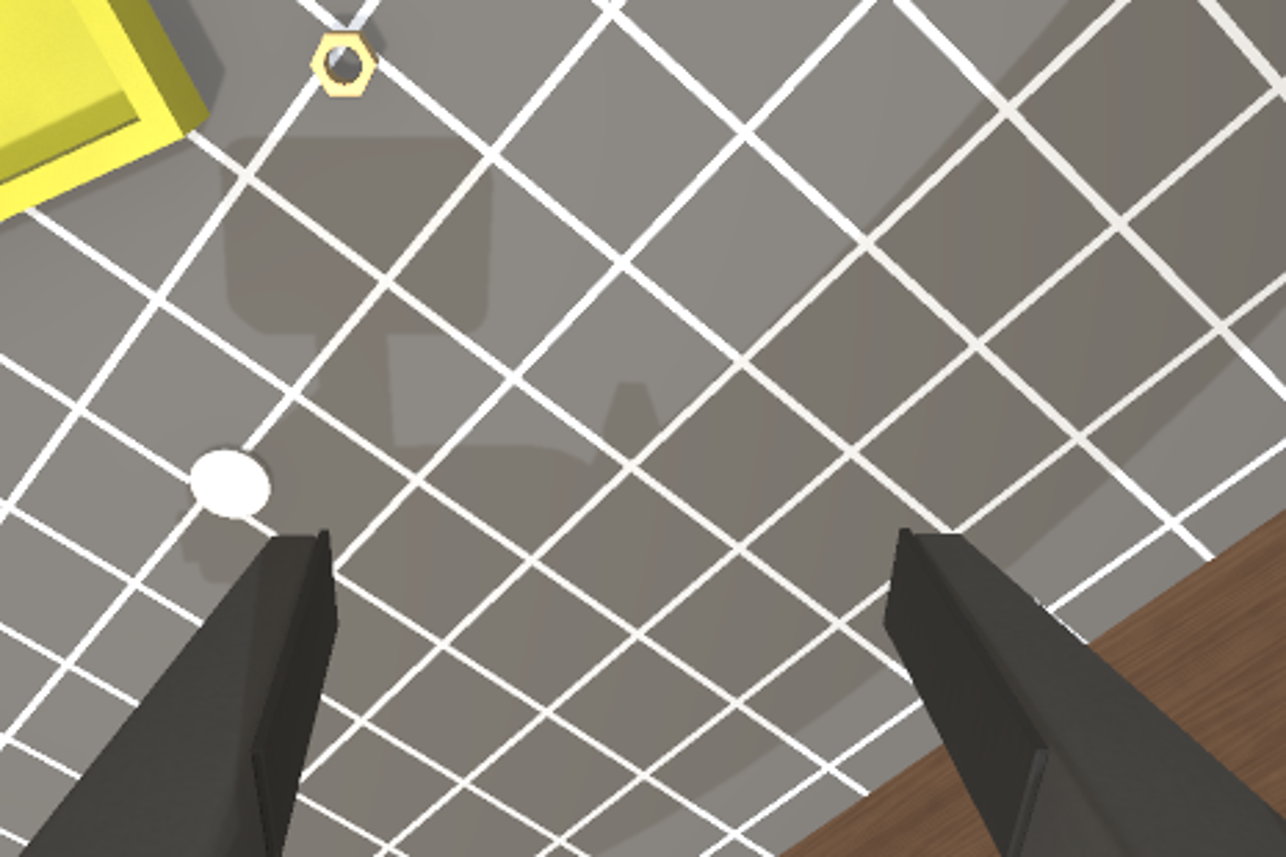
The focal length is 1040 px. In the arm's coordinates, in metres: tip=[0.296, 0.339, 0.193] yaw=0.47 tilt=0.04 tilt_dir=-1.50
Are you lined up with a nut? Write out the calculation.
Nut: pixel (330, 76)
Going straight down, the gripper lands at: (570, 185)
Error right in the image ≈ -0.055 m
Error up in the image ≈ 0.027 m
Image right, in the arm's axes = (cos(yaw), sin(yaw)) = (cos(0.47), sin(0.47)) = (0.892, 0.453)
Image up, in the arm's axes = (-sin(yaw), cos(yaw)) = (-0.453, 0.892)
Move = error right × image right + error up × image up = -0.055 × (0.892, 0.453) + 0.027 × (-0.453, 0.892) = (-0.061, -0.001) m
Goal = tip + move = (0.296, 0.339) + (-0.061, -0.001) = (0.235, 0.338) m
Distance to move = √((-0.061)² + (-0.001)²) = 0.061 m
Lined up (within 0.02 m)? 0.061 ≥ 0.02, so no
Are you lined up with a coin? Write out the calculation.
Coin: pixel (230, 482)
Going straight down, the gripper lands at: (570, 185)
Error right in the image ≈ -0.094 m
Error up in the image ≈ -0.083 m
Image right, in the arm's axes = (cos(yaw), sin(yaw)) = (cos(0.47), sin(0.47)) = (0.892, 0.453)
Image up, in the arm's axes = (-sin(yaw), cos(yaw)) = (-0.453, 0.892)
Move = error right × image right + error up × image up = -0.094 × (0.892, 0.453) + (-0.083) × (-0.453, 0.892) = (-0.046, -0.117) m
Goal = tip + move = (0.296, 0.339) + (-0.046, -0.117) = (0.250, 0.222) m
Distance to move = √((-0.046)² + (-0.117)²) = 0.126 m
Lined up (within 0.02 m)? 0.126 ≥ 0.02, so no
